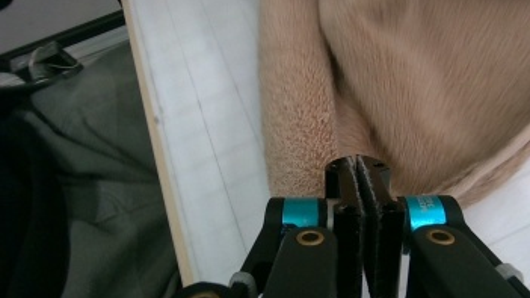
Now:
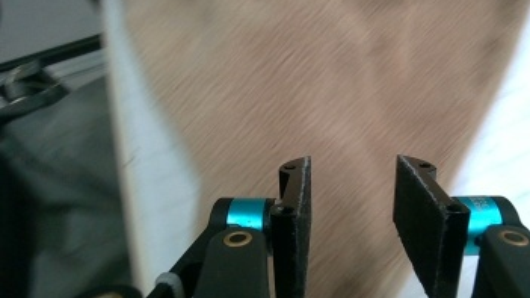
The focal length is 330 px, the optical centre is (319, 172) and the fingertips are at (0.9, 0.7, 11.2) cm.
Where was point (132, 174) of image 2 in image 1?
[162, 132]
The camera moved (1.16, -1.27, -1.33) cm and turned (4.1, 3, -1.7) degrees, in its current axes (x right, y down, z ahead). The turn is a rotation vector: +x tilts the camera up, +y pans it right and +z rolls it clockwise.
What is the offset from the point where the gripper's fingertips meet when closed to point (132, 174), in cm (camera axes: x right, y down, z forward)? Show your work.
In image 1: (162, 132)
Lens distortion: small
Corrected for the turn = (162, 132) rotated by (-4.1, -3, 1.7) degrees = (142, 150)
Disparity in y = 150 - 174 = -24 px
Pixels from centre = 150 - 172 = -22 px
Depth = (focal length × move down - pixels from centre × move ahead) / disparity = (330 × (-1.27) - (-22) × (-1.33)) / (-24) = (-419.1 - 29.26) / (-24) = -448.36 / (-24) = 18.7 cm
Right of the camera = (x - centre x) × depth / focal length = (132 - 319) × 18.7 / 330 = -10.6 cm
Down from the camera = (y - centre y) × depth / focal length = (174 - 172) × 18.7 / 330 = 0.1 cm
From the fingertips = (right, down, depth) - fingertips = (-10.6, 0.1, 18.7) - (0.9, 0.7, 11.2) = (-11.5, -0.6, 7.5) cm
Between the fingers? no
